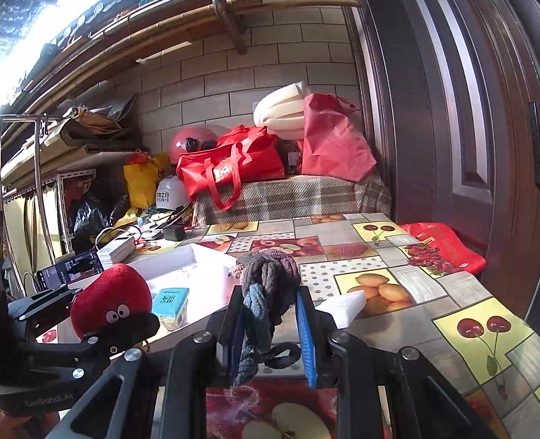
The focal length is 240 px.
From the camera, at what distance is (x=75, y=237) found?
0.92 meters

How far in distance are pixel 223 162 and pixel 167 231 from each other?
13.28 inches

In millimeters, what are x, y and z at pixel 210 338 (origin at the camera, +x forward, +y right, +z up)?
(76, -22, -43)

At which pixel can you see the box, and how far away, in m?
(197,257), 0.474 m

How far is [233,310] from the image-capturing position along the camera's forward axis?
0.09 metres

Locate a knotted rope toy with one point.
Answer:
(268, 278)

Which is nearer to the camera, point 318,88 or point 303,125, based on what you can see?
point 303,125

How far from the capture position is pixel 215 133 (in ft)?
3.34

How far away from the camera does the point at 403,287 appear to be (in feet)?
1.00

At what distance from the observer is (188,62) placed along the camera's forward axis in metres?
1.05

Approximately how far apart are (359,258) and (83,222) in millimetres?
1196

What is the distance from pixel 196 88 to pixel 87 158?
66.6 centimetres

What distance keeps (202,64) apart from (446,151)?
4.044 ft

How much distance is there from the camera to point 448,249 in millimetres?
567

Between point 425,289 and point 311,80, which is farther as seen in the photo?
point 311,80

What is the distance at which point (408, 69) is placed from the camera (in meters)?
0.64

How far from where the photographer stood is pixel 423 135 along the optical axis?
695mm

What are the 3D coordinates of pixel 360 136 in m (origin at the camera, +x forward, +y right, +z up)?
(0.760, 0.320, 0.297)

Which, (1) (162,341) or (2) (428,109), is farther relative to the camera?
(2) (428,109)
